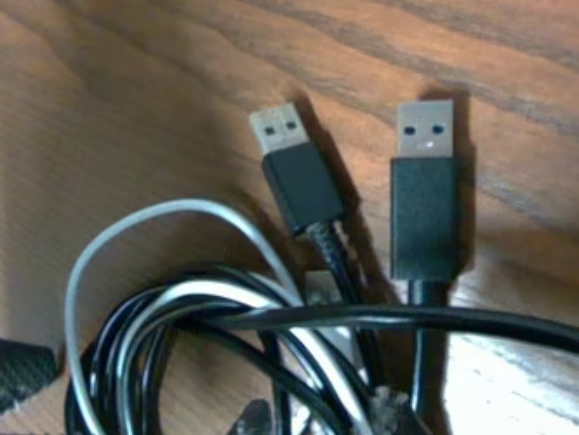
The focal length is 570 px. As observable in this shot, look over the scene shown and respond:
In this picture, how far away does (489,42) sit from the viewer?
0.403 feet

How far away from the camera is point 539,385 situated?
0.115m

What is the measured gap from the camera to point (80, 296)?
20.8 centimetres

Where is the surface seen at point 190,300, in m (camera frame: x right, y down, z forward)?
(-0.027, 0.023, 0.157)

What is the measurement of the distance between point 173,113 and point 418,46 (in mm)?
82

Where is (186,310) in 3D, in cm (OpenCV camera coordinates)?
(-2.9, 2.6, 15.9)

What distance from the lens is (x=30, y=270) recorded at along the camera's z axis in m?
0.227

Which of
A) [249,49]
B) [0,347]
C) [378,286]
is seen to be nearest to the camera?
[378,286]

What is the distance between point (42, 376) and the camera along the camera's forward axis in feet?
0.702

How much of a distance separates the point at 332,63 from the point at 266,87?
0.022 m

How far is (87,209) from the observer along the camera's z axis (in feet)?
0.675

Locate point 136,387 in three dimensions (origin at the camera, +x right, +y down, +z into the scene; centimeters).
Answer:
(-4.9, 5.4, 17.9)

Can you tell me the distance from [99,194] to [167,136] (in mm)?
39

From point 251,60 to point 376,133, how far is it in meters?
0.046

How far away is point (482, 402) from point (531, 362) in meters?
0.015

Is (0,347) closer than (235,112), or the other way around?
(235,112)

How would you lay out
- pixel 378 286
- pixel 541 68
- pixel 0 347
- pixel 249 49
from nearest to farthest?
pixel 541 68
pixel 378 286
pixel 249 49
pixel 0 347

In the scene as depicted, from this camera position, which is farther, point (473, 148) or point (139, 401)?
point (139, 401)

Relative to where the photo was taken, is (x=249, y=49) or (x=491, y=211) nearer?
(x=491, y=211)

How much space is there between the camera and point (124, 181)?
19.3 cm

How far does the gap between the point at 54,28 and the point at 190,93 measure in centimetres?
7.8

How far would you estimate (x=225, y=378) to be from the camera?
16.6cm

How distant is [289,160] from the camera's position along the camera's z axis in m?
0.144
